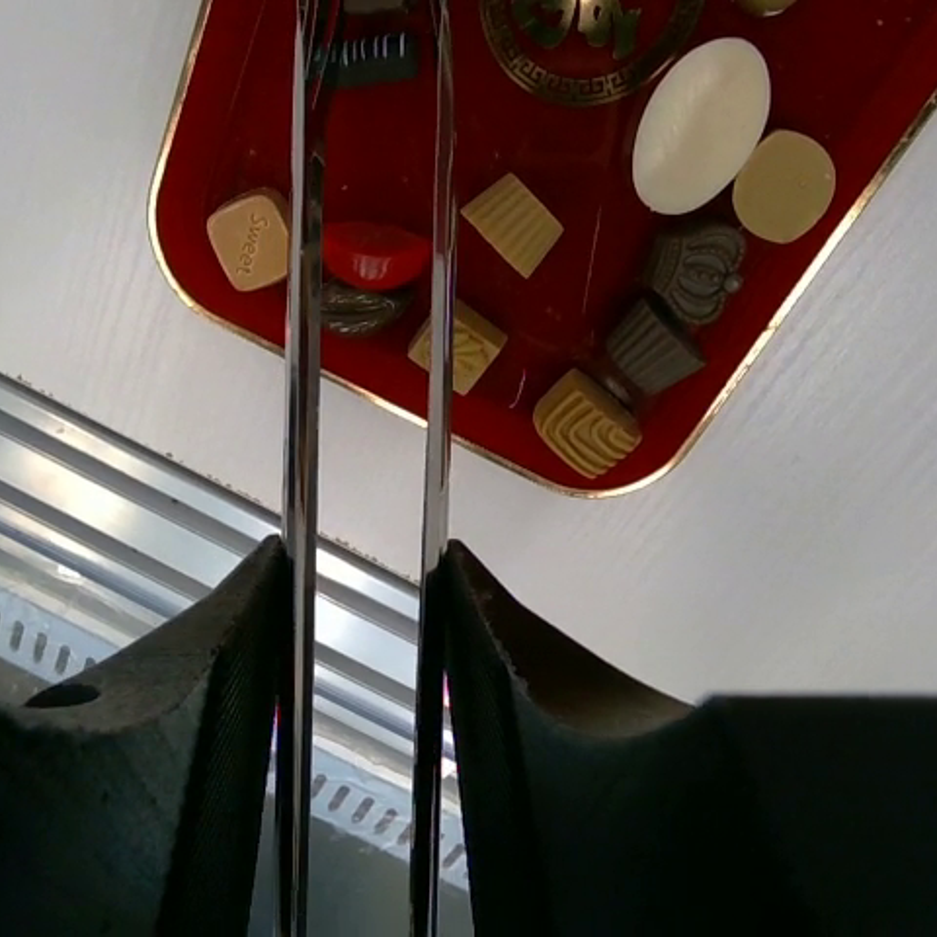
- Were the tan square exchanged with an item placed at the very middle of the picture, in which direction, left or right, would the item be carried?
- Left.
- Is the strip of image to the left of the tan square narrower than the strip to its right?
- Yes.
